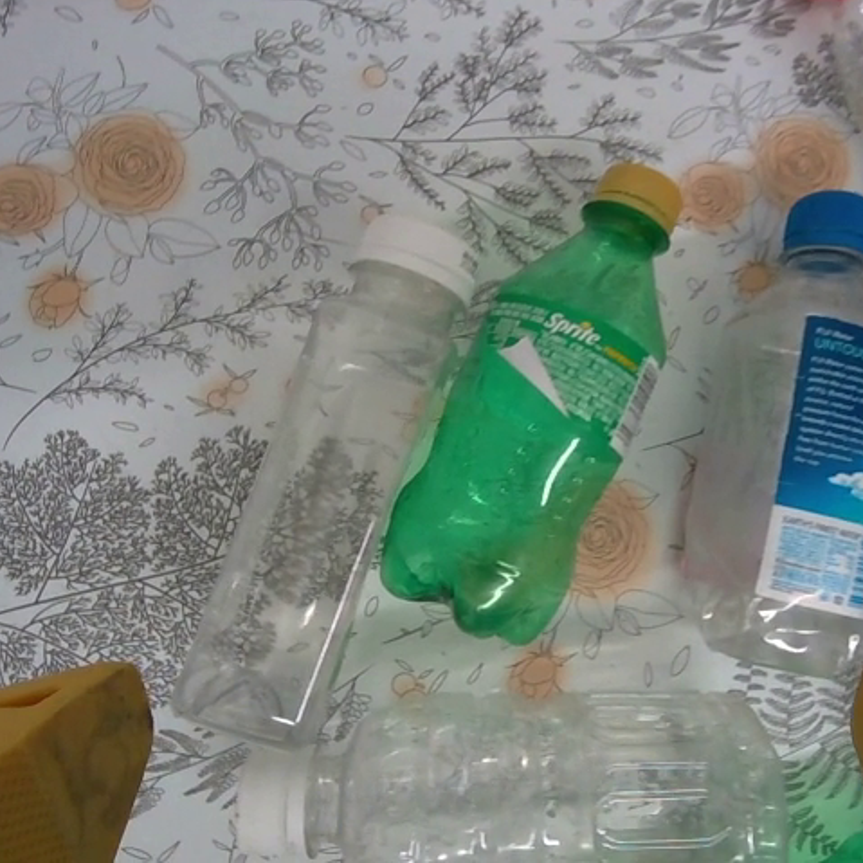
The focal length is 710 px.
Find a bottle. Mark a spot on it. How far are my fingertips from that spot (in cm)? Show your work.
Where the fingertips would meet: pixel (500, 695), depth: about 9.3 cm
Bottle: pixel (552, 390), depth: about 20.7 cm
Ahead = object depth - fingertip depth = 20.7 - 9.3 = 11.4 cm
Right of the fingertips: about 1.7 cm
Down from the fingertips: about -4.7 cm
Total distance = sqrt(ahead^2 + right^2 + down^2) = sqrt(11.4^2 + 1.7^2 + (-4.7)^2) = 12.4 cm
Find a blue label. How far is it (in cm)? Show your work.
Position in the image: (840, 449)
Edges: (810, 606), (862, 327)
Size in the image = sqrt((862 - 810)^2 + (606 - 327)^2) = 284 px
Actual size: about 8.9 cm
Distance = focal length * actual size / size in the image = 710 * 8.9 / 284 = 22.2 cm
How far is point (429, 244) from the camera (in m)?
0.215
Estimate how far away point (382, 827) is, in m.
0.205
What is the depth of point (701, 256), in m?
0.280
